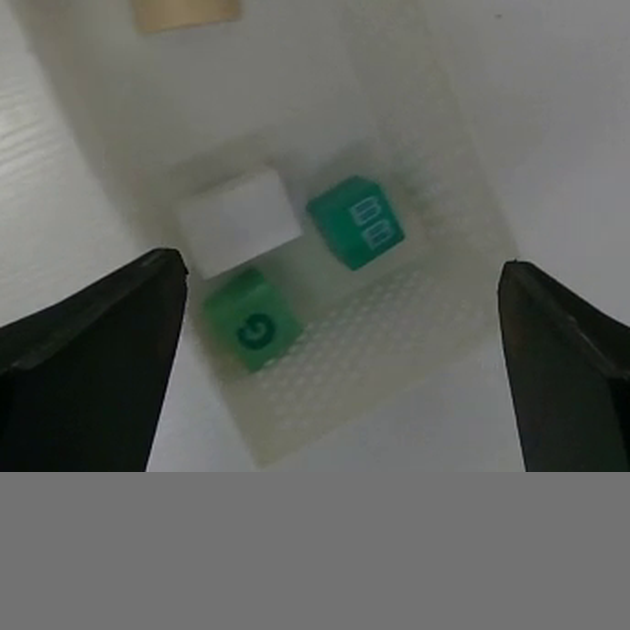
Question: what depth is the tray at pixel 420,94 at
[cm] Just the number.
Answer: 28

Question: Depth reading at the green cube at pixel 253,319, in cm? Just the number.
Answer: 31

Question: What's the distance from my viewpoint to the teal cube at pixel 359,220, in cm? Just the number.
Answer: 31

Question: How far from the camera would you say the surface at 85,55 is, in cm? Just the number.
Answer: 30

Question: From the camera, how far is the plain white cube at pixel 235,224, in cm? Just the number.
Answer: 31

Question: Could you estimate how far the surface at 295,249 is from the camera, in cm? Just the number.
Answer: 34

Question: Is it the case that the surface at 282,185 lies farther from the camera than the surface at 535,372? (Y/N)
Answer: Y

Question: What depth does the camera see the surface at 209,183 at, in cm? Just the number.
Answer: 32

